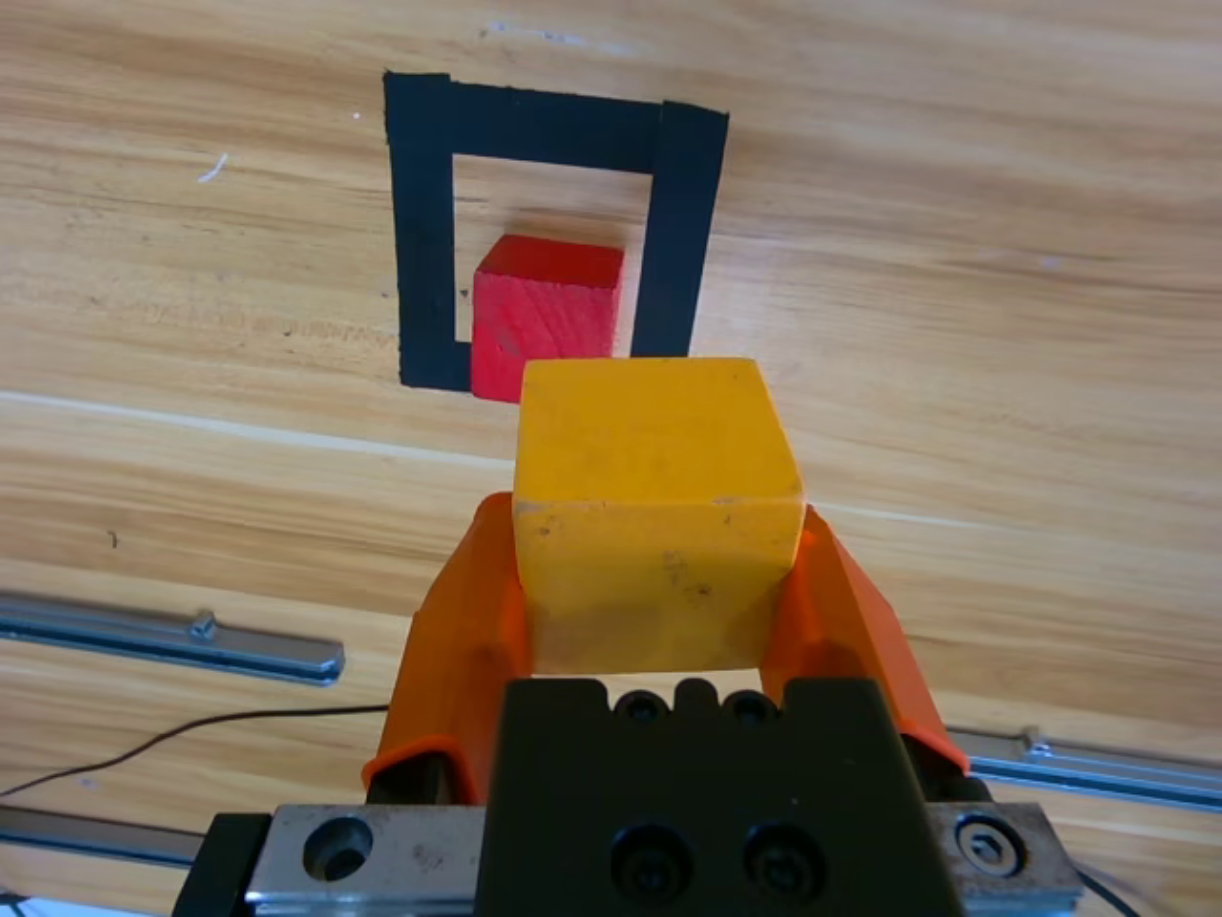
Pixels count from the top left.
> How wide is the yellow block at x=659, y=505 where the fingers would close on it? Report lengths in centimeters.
4.2 cm.
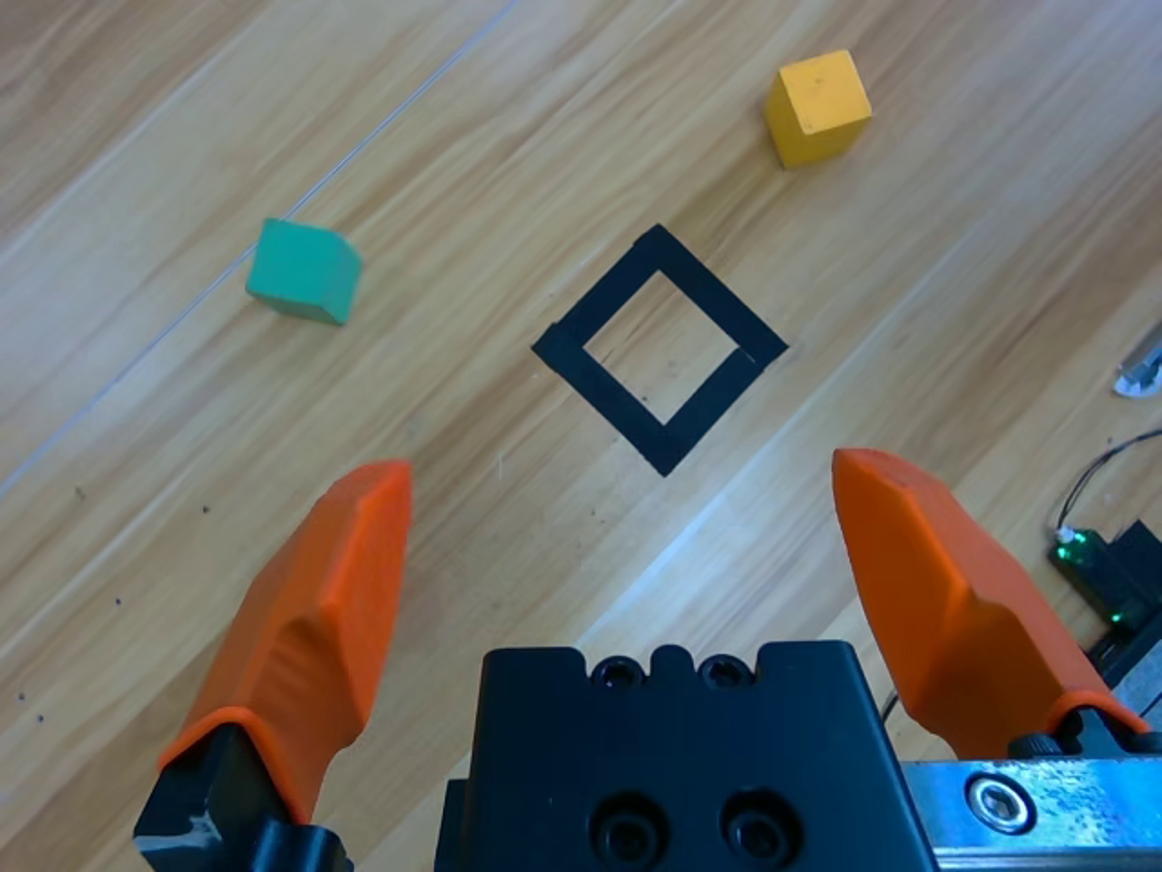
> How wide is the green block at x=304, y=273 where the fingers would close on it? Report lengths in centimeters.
5.2 cm.
